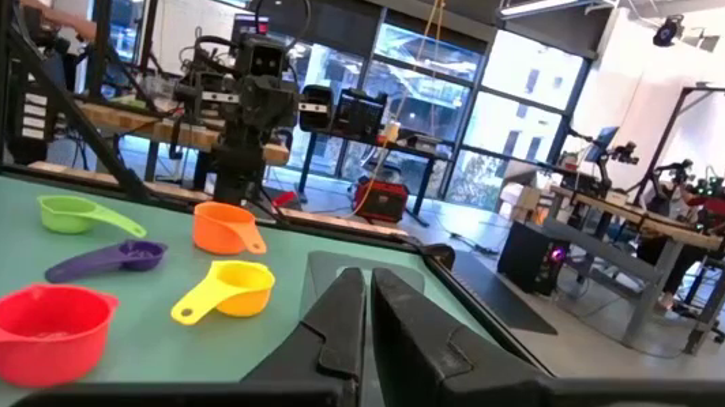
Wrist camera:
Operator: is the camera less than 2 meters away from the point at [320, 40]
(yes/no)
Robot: no
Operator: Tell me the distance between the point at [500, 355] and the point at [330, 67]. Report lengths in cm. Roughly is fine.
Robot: approx. 418 centimeters
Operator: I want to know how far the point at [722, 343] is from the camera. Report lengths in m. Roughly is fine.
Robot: approx. 3.40 meters
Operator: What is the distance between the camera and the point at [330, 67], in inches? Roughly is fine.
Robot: approx. 159 inches
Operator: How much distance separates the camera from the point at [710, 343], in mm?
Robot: approx. 3339 millimeters
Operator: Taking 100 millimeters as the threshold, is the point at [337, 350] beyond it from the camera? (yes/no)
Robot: no
